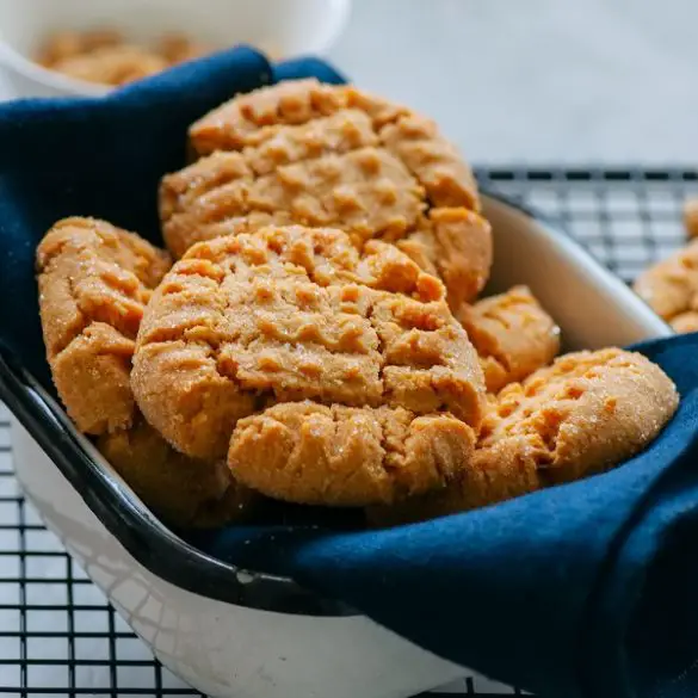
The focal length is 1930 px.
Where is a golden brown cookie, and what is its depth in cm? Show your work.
Position in the image: (306, 354)
Edge pixels: (139, 333), (482, 390)
Apparent size = sqrt((482 - 139)^2 + (390 - 333)^2) = 348 px
Physical size ≈ 6.6 cm
Depth = focal length * physical size / apparent size = 1930 * 6.6 / 348 = 36.6 cm
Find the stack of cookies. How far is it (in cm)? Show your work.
Position in the image: (323, 328)
Edge pixels: (37, 261), (672, 414)
Apparent size = sqrt((672 - 37)^2 + (414 - 261)^2) = 653 px
Physical size ≈ 12.6 cm
Depth = focal length * physical size / apparent size = 1930 * 12.6 / 653 = 37.2 cm
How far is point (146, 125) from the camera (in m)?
0.427
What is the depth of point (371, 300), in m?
0.378
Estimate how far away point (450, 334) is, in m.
0.374
